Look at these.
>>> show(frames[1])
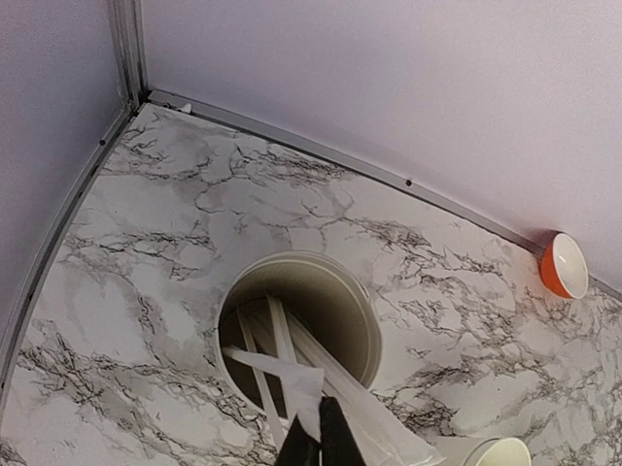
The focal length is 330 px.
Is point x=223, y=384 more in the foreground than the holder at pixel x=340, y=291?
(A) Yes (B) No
(B)
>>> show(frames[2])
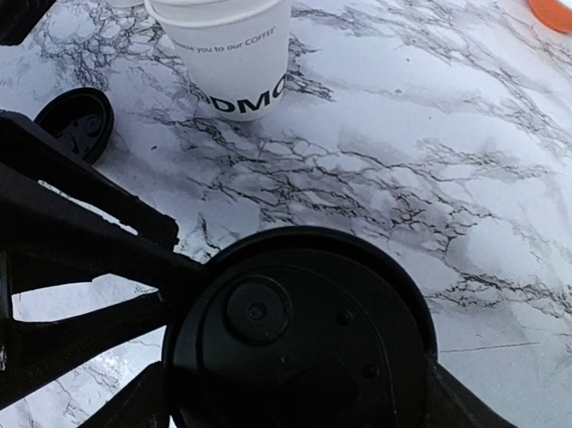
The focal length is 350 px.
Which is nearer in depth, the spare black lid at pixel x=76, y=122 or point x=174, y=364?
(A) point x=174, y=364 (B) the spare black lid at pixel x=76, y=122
(A)
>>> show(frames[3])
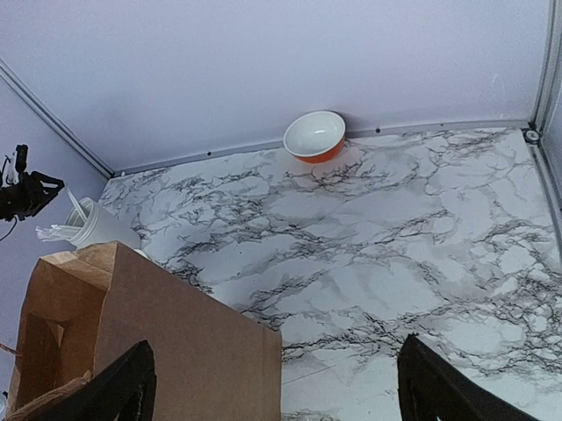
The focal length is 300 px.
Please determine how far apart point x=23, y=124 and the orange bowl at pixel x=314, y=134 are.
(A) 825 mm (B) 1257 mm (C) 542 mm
(A)
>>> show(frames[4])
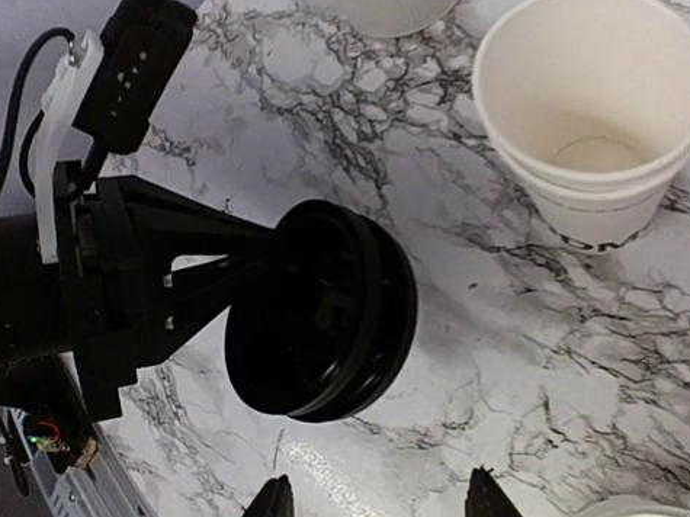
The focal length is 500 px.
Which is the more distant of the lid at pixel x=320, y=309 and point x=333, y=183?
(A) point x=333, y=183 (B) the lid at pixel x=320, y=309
(A)
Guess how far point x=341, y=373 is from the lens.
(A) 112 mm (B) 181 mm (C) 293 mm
(B)
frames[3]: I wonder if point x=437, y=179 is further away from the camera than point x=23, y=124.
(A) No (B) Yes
(A)
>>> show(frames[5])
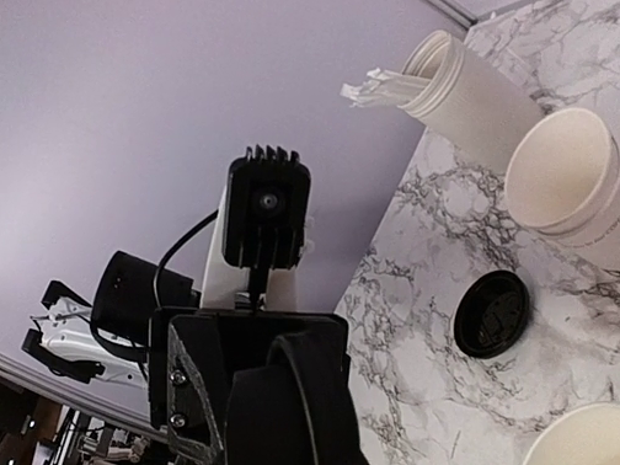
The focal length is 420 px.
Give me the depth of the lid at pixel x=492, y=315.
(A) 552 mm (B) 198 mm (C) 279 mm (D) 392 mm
(D)
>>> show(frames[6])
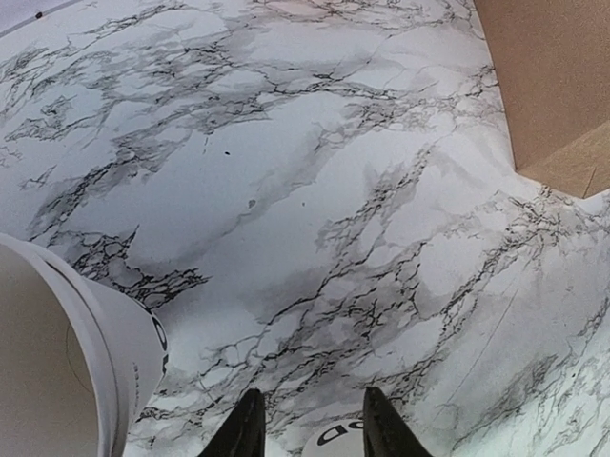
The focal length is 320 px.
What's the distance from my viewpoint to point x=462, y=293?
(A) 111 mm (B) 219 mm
(B)
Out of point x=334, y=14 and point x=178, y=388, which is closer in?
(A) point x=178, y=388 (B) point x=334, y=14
(A)
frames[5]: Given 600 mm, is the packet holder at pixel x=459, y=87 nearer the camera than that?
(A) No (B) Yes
(B)
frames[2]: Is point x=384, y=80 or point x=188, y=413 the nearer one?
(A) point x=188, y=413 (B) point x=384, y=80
(A)
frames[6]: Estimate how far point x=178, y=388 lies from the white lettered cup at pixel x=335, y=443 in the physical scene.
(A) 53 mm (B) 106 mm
(B)
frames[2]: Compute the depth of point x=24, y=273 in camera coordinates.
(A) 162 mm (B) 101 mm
(B)
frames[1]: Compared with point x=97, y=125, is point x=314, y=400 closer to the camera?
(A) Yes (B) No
(A)
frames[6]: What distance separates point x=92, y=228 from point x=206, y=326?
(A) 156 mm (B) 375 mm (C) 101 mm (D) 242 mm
(C)
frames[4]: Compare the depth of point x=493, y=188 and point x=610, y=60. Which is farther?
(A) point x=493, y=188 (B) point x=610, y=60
(A)
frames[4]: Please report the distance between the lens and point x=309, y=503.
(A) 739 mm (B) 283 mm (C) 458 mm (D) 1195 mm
(B)
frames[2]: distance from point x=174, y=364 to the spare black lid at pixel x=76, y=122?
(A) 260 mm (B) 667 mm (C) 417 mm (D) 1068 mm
(A)
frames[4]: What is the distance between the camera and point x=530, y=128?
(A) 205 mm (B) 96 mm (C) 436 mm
(A)
